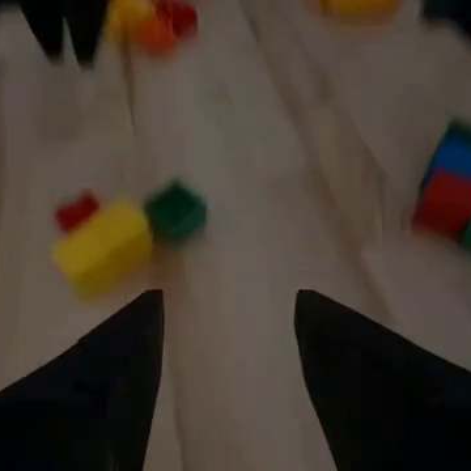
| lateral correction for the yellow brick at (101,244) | 7 cm left. |
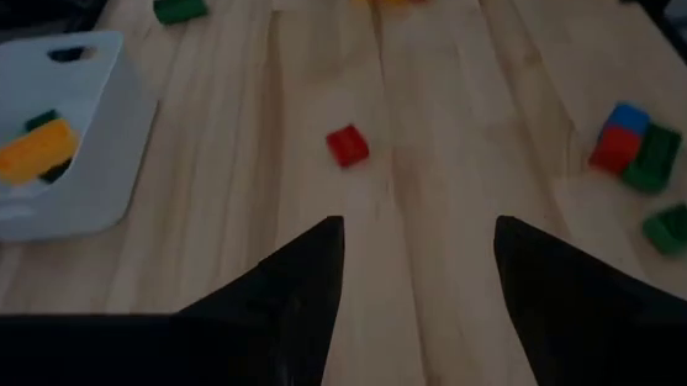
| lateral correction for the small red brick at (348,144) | 5 cm left. |
